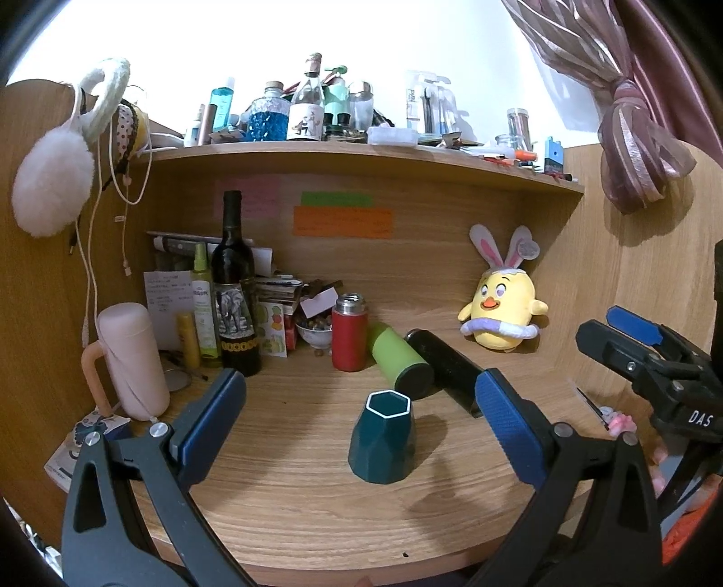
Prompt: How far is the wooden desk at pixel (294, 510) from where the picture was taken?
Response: 7.9 in

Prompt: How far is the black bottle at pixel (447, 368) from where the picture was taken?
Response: 15.3 in

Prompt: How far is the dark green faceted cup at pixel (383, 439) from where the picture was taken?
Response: 9.2 in

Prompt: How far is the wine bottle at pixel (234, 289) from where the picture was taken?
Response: 14.7 in

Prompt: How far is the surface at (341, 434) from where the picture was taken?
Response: 12.5 in

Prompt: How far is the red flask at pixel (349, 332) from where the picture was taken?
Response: 17.4 in

